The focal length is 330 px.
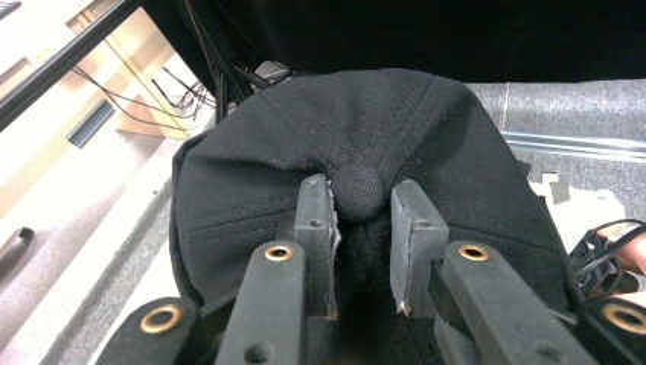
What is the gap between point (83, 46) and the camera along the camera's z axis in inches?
36.03

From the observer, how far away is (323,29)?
4.273 feet

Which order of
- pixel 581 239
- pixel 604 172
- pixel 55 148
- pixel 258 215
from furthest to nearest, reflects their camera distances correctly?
1. pixel 55 148
2. pixel 604 172
3. pixel 581 239
4. pixel 258 215

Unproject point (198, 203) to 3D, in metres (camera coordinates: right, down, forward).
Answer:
(-0.051, 0.008, 0.135)

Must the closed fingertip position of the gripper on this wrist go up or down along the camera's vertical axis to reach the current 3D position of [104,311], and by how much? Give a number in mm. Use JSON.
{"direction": "down", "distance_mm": 470}

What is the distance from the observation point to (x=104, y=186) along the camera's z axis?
63.48 inches

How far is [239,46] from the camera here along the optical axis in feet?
4.76

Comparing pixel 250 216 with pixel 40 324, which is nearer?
pixel 250 216

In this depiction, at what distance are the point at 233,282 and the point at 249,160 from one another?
0.05 m

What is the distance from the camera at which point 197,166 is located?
0.15 m

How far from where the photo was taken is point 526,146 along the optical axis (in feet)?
3.92

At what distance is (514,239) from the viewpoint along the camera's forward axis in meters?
0.11

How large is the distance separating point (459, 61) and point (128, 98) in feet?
4.34

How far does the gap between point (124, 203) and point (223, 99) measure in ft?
2.19

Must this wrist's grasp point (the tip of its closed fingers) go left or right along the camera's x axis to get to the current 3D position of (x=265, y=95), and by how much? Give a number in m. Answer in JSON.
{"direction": "left", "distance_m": 0.038}

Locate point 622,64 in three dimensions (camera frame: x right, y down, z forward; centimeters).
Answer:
(90.7, -35.9, 99.6)

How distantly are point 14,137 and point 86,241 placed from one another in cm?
54.8

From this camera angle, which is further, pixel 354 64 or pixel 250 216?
pixel 354 64

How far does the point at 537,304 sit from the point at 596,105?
5.045 ft

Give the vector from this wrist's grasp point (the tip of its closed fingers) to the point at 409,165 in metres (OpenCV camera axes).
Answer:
(0.022, -0.014, 0.007)

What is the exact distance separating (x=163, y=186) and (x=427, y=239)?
161.8 centimetres

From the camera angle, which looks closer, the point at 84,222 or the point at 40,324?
the point at 40,324

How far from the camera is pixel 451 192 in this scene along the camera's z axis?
0.395ft

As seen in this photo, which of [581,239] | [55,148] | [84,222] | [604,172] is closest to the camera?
[581,239]

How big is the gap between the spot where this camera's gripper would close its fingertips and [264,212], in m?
0.03

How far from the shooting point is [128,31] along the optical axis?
51.89 inches

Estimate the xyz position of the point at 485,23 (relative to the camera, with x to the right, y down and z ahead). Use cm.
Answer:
(51.4, -50.6, 104.1)
